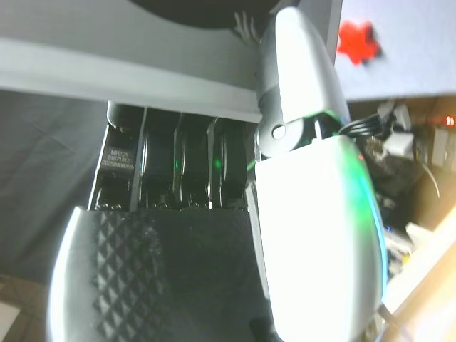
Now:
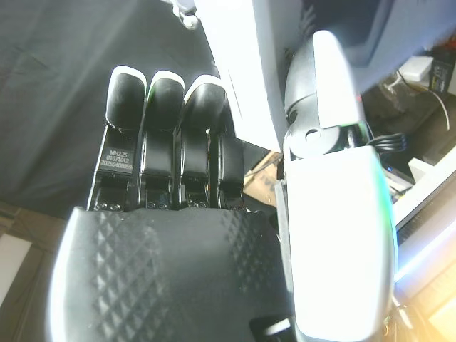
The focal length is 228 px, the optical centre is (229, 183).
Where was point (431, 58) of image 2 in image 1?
[412, 135]
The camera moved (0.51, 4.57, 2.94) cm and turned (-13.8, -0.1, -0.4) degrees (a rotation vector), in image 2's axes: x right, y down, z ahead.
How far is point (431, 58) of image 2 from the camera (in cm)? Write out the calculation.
In image 1: (412, 135)
Lens distortion: too large to triangulate
Estimated depth ≈ 56.0 cm
